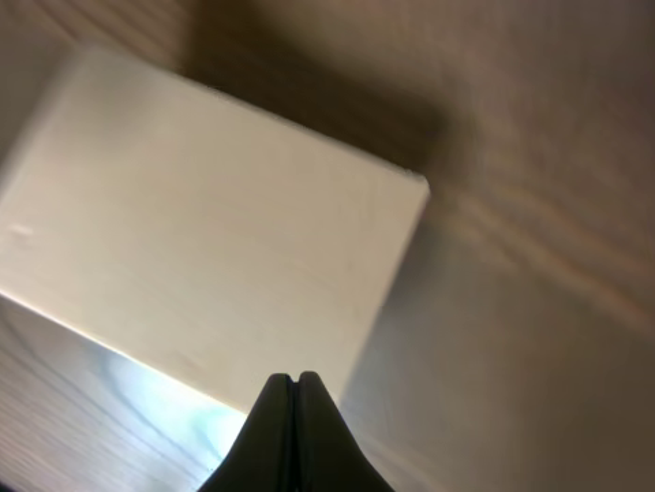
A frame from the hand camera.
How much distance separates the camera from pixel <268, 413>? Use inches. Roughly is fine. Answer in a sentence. The photo places pixel <268, 413> at a depth of 3 in.
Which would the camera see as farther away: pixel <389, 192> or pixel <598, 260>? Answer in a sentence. Ranking pixel <389, 192> and pixel <598, 260> by depth, the farther comes out as pixel <598, 260>.
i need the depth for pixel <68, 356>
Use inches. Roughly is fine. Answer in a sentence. Relative to the camera, pixel <68, 356> sits at a depth of 14 in.
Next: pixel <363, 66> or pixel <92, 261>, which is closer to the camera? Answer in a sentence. Of pixel <363, 66> and pixel <92, 261>, nearest the camera position is pixel <92, 261>.
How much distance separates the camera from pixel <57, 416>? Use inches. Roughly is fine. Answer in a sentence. The estimated depth of pixel <57, 416> from the camera is 14 in.
